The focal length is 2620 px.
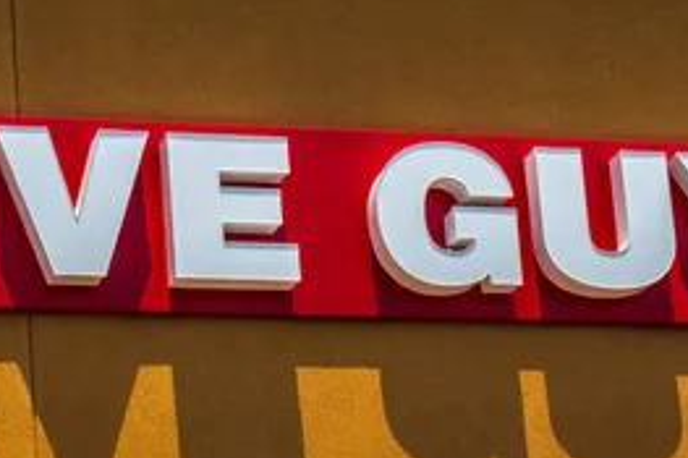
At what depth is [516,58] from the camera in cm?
1287

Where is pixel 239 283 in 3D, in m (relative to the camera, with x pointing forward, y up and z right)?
(11.92, -0.25, -0.48)

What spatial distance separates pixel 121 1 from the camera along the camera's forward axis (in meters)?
12.4

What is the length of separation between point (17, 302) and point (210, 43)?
1.67 metres

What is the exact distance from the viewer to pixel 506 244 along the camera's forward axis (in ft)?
40.5

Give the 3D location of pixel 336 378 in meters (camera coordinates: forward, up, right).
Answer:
(12.04, -0.68, -0.04)

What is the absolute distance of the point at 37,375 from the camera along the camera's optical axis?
11635 millimetres

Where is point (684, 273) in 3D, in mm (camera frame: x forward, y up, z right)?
(12588, -213, 1632)

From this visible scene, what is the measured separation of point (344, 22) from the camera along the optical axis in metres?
12.7

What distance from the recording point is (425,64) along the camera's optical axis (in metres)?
12.7

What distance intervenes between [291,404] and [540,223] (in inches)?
58.6

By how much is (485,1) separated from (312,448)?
98.5 inches

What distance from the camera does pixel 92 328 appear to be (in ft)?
38.7

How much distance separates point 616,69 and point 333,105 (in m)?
1.48

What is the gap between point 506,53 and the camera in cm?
1286

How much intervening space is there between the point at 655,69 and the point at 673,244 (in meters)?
1.01

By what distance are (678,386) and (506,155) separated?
137 centimetres

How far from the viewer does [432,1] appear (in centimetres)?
1286
